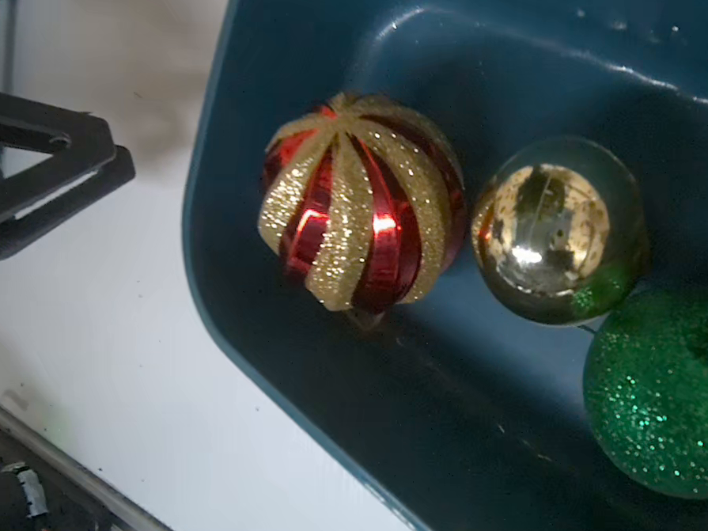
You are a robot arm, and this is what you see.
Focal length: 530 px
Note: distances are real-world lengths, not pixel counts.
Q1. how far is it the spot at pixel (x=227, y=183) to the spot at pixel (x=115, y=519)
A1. roughly 29.4 cm

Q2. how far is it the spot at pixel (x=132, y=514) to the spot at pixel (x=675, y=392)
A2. roughly 37.5 cm

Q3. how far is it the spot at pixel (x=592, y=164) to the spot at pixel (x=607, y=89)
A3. roughly 5.7 cm

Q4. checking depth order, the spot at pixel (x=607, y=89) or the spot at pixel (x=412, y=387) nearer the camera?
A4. the spot at pixel (x=607, y=89)

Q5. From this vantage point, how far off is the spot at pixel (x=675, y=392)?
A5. roughly 12.7 cm

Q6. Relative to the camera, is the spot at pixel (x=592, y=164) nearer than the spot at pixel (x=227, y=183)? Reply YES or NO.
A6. YES

